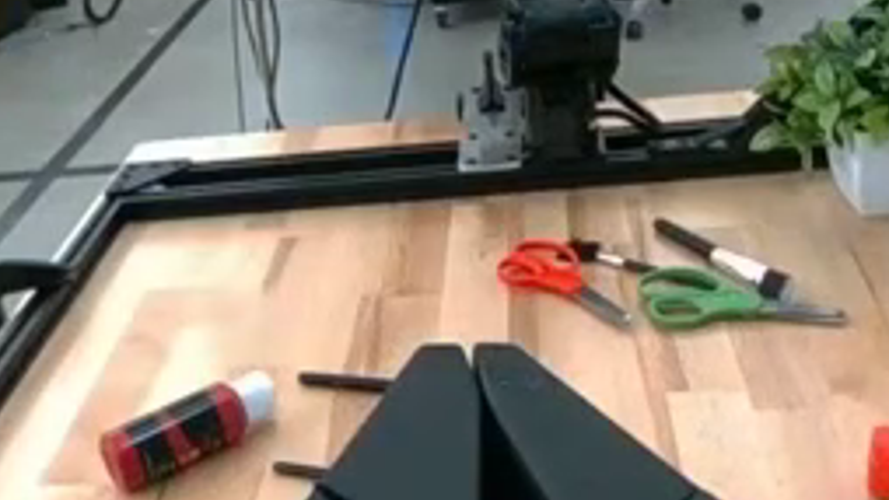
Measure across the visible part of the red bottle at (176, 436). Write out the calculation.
True span ≈ 9.7 cm
Endpoints: (107, 467), (270, 394)
Span in pixels = √((270 - 107)² + (467 - 394)²) = 179 px
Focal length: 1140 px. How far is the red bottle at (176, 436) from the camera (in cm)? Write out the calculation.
Distance from the camera = focal length × true span / span in pixels = 1140 × 9.7 / 179 = 61.8 cm
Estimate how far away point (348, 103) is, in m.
3.422
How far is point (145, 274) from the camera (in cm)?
84.7
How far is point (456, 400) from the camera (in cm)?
9.2
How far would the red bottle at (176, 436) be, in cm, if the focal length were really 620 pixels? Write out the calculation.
Distance from the camera = focal length × true span / span in pixels = 620 × 9.7 / 179 = 33.6 cm
